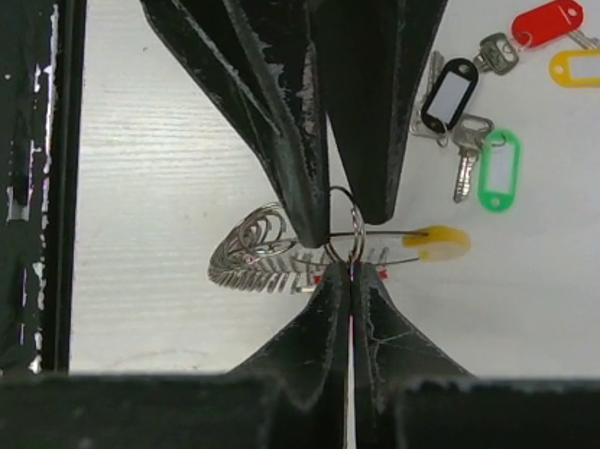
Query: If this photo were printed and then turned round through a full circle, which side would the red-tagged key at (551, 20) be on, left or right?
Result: Right
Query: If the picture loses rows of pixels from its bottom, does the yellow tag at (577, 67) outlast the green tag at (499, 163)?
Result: Yes
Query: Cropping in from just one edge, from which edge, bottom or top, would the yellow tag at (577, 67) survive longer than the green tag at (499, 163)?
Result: Bottom
